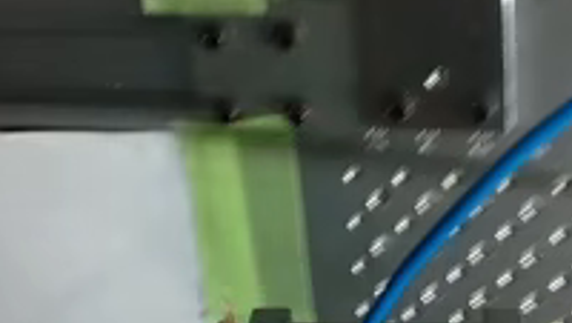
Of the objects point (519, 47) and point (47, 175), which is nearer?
point (519, 47)

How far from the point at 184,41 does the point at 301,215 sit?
8.2 centimetres

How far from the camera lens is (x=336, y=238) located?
0.347m

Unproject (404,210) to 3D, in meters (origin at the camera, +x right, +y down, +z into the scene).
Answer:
(0.046, 0.019, 0.331)

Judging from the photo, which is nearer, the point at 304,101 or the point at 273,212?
the point at 304,101

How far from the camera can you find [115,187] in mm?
383

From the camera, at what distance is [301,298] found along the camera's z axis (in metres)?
0.364

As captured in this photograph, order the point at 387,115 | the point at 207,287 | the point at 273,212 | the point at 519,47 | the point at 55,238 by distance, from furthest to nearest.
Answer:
the point at 55,238 → the point at 207,287 → the point at 273,212 → the point at 387,115 → the point at 519,47

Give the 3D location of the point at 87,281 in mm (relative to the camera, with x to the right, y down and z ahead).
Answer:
(-92, 56, 409)

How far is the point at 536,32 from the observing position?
0.290m

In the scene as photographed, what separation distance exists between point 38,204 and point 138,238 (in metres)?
0.051

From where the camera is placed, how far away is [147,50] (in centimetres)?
35.8

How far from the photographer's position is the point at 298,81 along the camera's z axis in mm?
330

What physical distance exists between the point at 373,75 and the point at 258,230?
8.6 centimetres

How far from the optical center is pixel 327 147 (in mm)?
335

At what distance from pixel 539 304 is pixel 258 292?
0.394 ft

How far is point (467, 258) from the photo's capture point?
1.073 ft

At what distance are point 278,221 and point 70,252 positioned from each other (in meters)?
0.111

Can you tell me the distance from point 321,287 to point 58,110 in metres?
0.138

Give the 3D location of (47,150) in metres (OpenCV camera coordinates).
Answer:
(-0.103, -0.004, 0.389)

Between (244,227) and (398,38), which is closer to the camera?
(398,38)

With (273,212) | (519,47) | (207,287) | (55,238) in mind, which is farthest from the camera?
(55,238)

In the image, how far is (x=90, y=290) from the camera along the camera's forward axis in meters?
0.411
